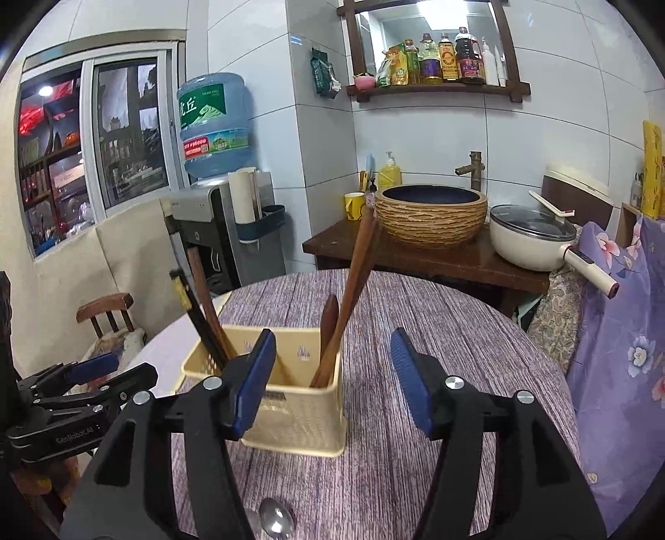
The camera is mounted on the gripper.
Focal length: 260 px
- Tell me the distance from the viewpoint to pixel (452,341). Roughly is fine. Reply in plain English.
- Estimated at 39 cm.
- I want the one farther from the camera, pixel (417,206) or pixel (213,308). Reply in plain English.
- Pixel (417,206), it's more distant.
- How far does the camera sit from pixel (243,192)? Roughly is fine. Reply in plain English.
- Roughly 72 cm.
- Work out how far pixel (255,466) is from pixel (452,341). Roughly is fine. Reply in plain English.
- Best guess: 36 cm.
